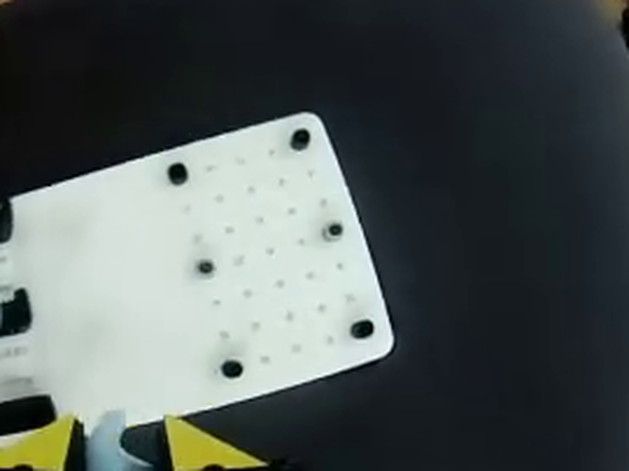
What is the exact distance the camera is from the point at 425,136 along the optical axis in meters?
0.339

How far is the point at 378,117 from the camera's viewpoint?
1.099 feet

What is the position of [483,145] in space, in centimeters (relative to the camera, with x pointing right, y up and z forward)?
(12.9, 6.3, 34.7)

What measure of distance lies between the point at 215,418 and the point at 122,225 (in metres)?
0.130

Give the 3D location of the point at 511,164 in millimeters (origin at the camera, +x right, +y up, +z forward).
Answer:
(152, 51, 348)

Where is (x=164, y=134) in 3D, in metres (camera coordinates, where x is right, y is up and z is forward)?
(-0.095, 0.066, 0.304)

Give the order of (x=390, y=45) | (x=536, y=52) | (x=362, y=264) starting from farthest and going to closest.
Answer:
(x=536, y=52), (x=390, y=45), (x=362, y=264)

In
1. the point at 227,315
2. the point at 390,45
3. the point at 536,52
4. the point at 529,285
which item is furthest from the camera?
the point at 536,52

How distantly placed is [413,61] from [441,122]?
50 millimetres

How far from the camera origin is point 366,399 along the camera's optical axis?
292 millimetres

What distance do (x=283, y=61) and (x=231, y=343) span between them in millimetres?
193

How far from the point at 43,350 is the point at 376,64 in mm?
298

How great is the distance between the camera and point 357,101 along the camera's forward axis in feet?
1.098

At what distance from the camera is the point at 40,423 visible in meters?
0.232

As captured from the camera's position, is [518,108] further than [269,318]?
Yes

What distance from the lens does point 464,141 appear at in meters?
0.344

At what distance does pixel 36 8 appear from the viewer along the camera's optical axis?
1.021 ft

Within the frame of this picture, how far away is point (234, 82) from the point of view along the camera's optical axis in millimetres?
322

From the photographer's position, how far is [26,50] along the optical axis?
30.2 cm

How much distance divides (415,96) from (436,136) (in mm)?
32

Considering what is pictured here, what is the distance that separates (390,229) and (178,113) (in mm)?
157

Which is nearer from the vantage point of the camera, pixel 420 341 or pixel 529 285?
pixel 420 341

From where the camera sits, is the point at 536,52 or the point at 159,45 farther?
the point at 536,52
